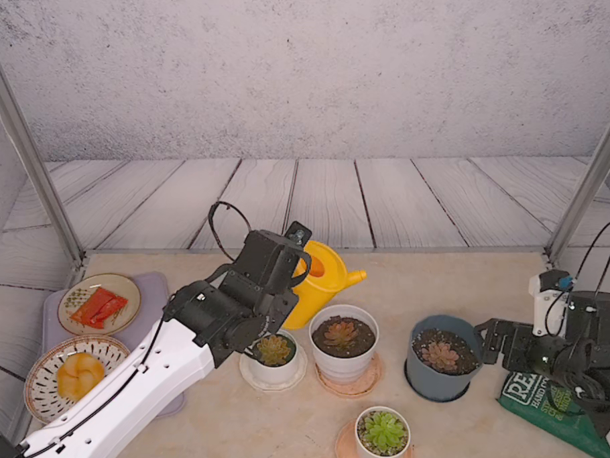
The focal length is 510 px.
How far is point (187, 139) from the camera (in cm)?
104.5
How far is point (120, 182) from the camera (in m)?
1.12
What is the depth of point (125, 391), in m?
0.46
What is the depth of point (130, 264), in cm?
124.1
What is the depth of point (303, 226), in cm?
67.2
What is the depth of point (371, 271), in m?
1.21
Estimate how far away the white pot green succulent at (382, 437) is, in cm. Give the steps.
Edges: (354, 437), (410, 437)
True span ≈ 9.3 cm
Span in the image = 410 - 354 = 56 px
Distance from the camera = focal length · true span / span in the image = 510 · 9.3 / 56 = 84.7 cm
